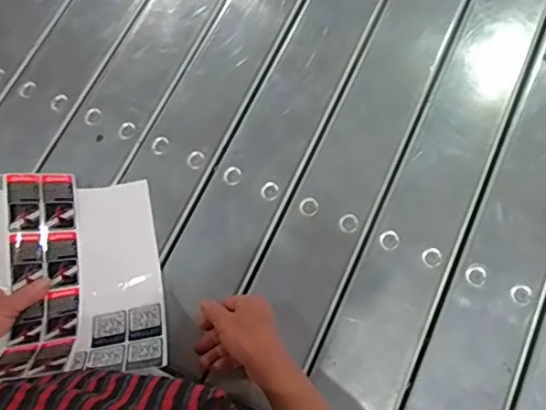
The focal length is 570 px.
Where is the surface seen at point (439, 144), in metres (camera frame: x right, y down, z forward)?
(0.200, -0.073, 0.695)

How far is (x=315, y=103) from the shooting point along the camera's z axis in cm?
72.8

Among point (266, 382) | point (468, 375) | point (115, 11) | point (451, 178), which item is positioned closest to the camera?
point (266, 382)

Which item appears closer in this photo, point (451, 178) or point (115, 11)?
point (451, 178)

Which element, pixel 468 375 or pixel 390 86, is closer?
pixel 468 375

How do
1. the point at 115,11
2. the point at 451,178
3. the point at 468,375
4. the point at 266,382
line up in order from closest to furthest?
1. the point at 266,382
2. the point at 468,375
3. the point at 451,178
4. the point at 115,11

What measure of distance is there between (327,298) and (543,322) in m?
0.231

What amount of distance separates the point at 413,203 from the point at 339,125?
133mm

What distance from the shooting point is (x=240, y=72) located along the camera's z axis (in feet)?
2.468

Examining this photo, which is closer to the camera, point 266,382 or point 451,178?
point 266,382

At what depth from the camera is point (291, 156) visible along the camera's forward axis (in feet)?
2.301

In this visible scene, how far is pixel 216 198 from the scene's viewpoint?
685 millimetres

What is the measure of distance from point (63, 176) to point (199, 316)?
232 mm

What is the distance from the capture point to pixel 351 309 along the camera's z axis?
2.075 feet

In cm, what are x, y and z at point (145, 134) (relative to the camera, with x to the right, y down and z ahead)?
(-16.0, -8.8, 71.8)

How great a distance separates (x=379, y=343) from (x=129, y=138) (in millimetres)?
389

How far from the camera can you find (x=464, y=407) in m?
0.596

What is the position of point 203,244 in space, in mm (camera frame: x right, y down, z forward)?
(-81, 46, 666)

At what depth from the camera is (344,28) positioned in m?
0.765

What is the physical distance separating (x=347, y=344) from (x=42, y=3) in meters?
0.624

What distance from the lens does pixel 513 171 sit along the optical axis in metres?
0.682

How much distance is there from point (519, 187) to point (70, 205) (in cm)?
52.4

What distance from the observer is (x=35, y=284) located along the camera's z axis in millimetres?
626
